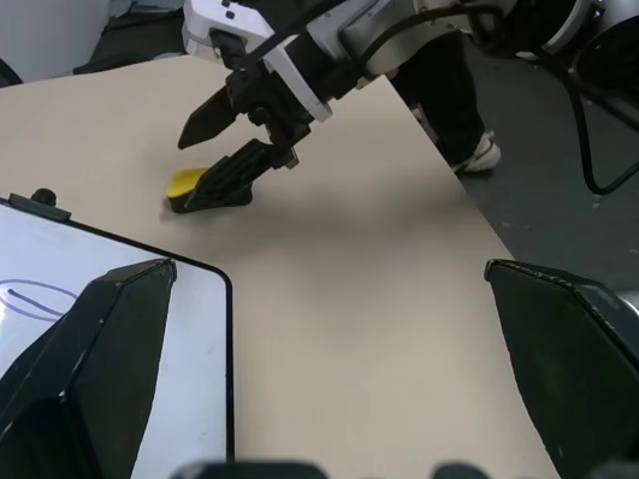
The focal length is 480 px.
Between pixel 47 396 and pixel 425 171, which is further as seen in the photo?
pixel 425 171

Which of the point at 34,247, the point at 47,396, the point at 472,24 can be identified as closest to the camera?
the point at 47,396

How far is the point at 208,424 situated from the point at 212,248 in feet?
0.478

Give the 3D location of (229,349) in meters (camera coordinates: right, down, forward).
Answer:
(-0.052, 0.063, 0.271)

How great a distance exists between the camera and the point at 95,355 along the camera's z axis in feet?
0.208

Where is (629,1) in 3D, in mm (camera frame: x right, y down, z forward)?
(180, -138, 282)

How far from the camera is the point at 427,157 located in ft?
1.346

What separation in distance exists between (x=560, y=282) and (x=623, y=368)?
1.8cm

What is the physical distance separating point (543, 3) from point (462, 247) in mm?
157

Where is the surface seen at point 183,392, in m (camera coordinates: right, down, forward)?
(-0.069, 0.078, 0.236)

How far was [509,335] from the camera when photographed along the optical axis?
9.8cm

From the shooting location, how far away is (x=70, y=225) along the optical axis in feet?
0.887

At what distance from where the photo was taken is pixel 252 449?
241 mm

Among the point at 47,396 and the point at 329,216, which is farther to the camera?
the point at 329,216

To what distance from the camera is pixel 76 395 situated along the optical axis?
59 millimetres

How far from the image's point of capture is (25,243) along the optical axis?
0.245 metres

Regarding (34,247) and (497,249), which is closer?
(34,247)

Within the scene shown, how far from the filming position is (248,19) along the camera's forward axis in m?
0.305

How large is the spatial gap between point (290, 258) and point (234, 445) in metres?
0.139

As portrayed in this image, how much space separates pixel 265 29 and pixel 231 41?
27mm

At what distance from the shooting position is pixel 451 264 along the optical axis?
1.064 feet

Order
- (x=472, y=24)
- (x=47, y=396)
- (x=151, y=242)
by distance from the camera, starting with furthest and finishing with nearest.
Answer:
(x=151, y=242), (x=472, y=24), (x=47, y=396)

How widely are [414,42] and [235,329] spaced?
8.32 inches
